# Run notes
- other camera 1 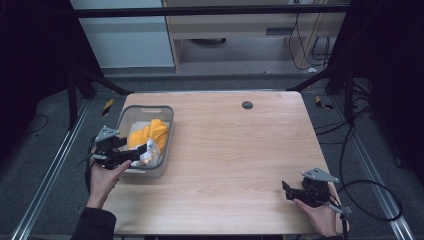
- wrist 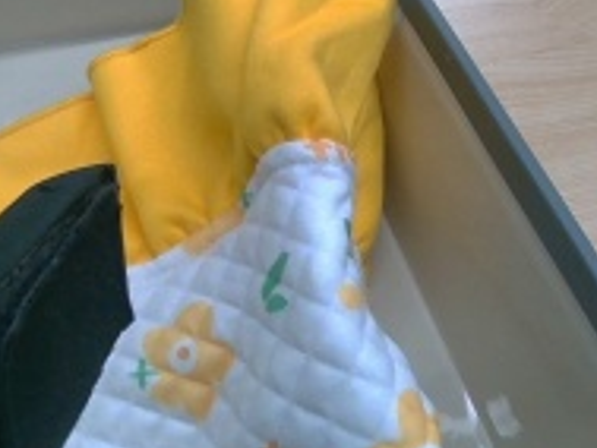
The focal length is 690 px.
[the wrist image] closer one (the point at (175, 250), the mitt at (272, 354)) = mitt at (272, 354)
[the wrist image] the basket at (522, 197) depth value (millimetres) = 186
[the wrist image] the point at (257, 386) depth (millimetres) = 168
